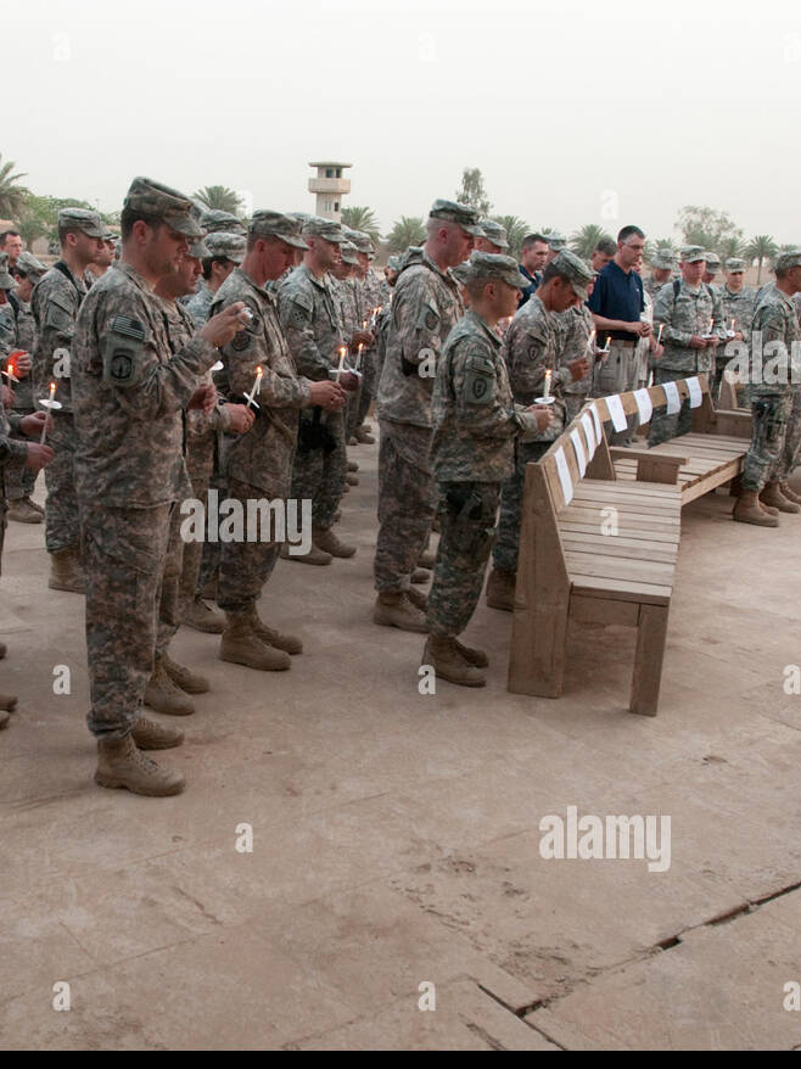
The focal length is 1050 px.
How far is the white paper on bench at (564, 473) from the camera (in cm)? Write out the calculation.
Opposite edges: (557, 448), (569, 503)
Physical size ≈ 31.8 cm
Apparent size = √((569 − 557)² + (503 − 448)²) = 56 px
Depth = focal length × physical size ÷ apparent size = 1050 × 31.8 ÷ 56 = 596.2 cm
